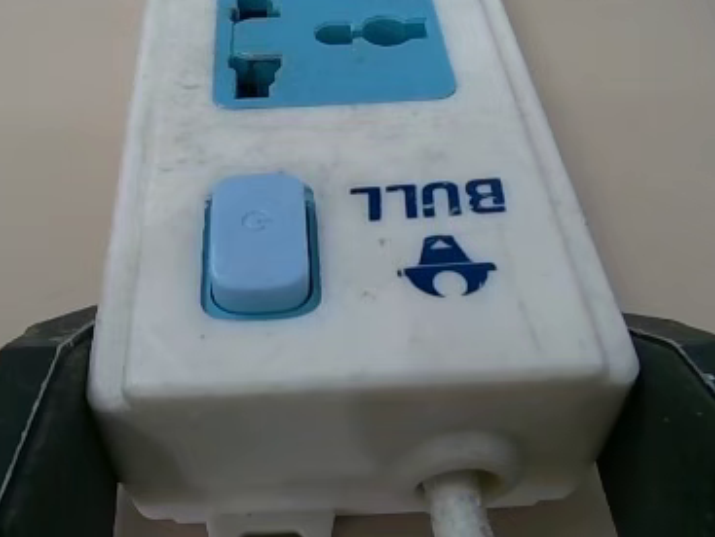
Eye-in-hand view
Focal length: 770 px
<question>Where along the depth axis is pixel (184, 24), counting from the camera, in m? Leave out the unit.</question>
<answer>0.106</answer>
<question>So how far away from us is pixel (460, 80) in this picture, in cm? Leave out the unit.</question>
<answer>10.0</answer>
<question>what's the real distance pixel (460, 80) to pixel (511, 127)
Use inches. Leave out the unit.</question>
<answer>0.4</answer>
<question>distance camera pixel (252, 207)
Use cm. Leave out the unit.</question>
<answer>8.1</answer>
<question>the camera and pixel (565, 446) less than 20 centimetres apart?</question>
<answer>yes</answer>
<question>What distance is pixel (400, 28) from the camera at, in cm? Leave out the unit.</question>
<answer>10.9</answer>
